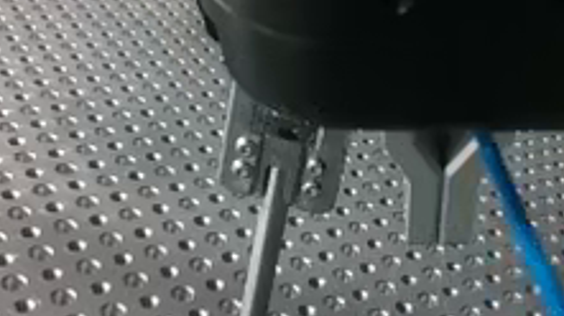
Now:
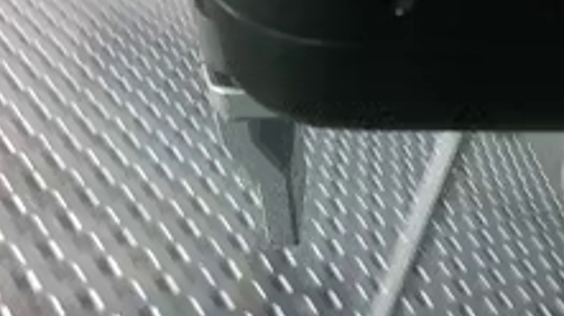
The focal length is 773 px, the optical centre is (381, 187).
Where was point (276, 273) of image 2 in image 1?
[202, 304]
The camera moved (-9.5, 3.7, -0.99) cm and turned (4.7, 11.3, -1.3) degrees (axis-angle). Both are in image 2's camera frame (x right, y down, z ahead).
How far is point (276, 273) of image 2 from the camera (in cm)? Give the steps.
In image 1: (202, 304)
Lens distortion: small
Without the rotation = (202, 304) rotated by (-4.7, -11.3, 1.3) degrees = (23, 374)
Parallax in x = 23 - 276 = -253 px
Pixels from centre = 23 - 381 = -358 px
Depth = (focal length * move right - pixels from centre * move ahead) / parallax = (773 * (-9.5) - (-358) * (-0.99)) / (-253) = (-7343.5 - 354.42) / (-253) = -7697.92 / (-253) = 30.4 cm
